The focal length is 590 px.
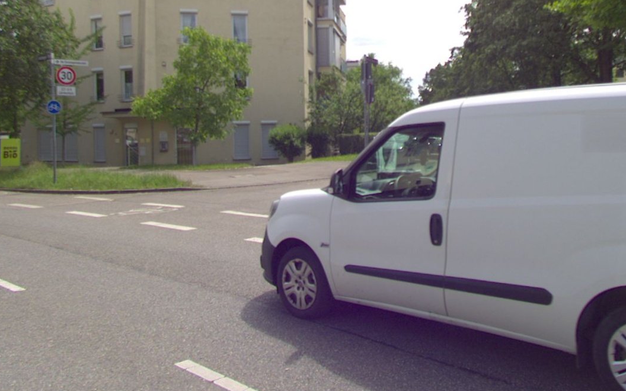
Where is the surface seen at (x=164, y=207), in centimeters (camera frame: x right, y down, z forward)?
(-328, 24, 1341)

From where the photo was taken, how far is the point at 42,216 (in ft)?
41.6

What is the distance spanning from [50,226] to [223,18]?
75.0ft

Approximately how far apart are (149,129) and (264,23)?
8.36 meters

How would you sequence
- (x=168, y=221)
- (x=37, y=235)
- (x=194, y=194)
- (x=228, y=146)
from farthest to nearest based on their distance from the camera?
1. (x=228, y=146)
2. (x=194, y=194)
3. (x=168, y=221)
4. (x=37, y=235)

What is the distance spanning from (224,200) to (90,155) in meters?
22.4

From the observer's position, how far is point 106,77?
1301 inches

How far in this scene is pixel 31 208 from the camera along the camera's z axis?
14435 mm

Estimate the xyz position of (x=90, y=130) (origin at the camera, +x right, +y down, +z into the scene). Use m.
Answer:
(-12.58, -3.65, 34.03)

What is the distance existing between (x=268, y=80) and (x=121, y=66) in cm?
800

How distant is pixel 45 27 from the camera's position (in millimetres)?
23572

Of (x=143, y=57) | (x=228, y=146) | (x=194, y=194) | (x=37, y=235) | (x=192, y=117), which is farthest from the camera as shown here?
(x=228, y=146)

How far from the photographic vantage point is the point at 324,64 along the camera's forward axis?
37.2 metres

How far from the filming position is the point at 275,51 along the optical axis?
32661mm

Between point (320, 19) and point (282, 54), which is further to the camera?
point (320, 19)

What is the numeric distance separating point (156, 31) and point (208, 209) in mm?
21196

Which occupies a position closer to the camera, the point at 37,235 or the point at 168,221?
the point at 37,235

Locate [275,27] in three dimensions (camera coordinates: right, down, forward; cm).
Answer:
(-212, -913, 3253)

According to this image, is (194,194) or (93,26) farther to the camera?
(93,26)

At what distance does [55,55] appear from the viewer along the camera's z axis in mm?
22317

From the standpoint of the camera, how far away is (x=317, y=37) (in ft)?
121

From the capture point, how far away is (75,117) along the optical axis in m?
30.4

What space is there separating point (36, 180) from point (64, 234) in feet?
32.9
